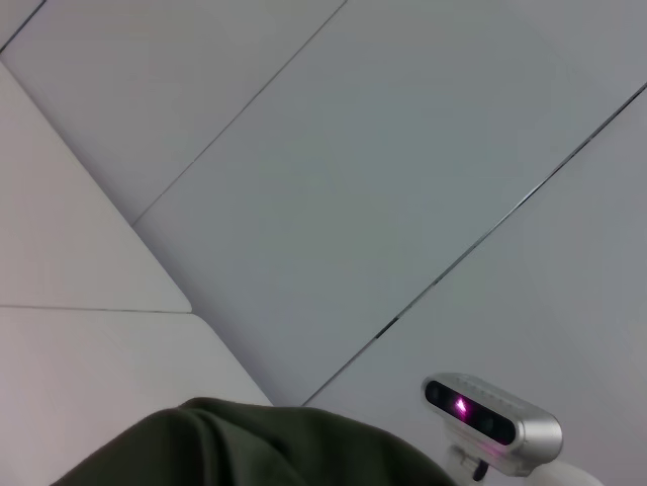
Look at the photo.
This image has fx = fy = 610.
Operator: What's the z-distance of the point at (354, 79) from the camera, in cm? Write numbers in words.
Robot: Ninety centimetres.
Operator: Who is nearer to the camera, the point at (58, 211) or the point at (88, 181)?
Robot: The point at (58, 211).
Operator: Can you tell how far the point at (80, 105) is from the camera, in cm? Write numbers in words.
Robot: One hundred three centimetres.
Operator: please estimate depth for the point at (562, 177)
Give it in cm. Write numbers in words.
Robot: Eighty-two centimetres.
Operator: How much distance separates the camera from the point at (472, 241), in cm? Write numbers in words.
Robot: Eighty-four centimetres.
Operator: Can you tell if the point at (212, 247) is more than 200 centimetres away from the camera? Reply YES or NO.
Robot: NO.
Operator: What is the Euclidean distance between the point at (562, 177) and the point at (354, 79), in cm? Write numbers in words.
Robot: Thirty-two centimetres.
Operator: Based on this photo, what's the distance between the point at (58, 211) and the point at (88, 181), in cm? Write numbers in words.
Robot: Eighteen centimetres.
